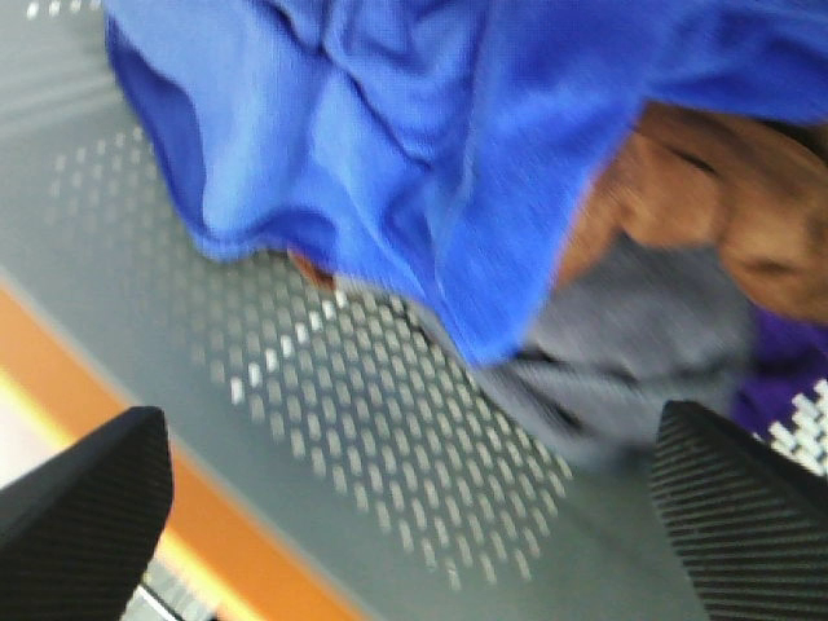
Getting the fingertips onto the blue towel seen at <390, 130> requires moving 0.6 cm to the left, 4.2 cm up and 13.8 cm forward.
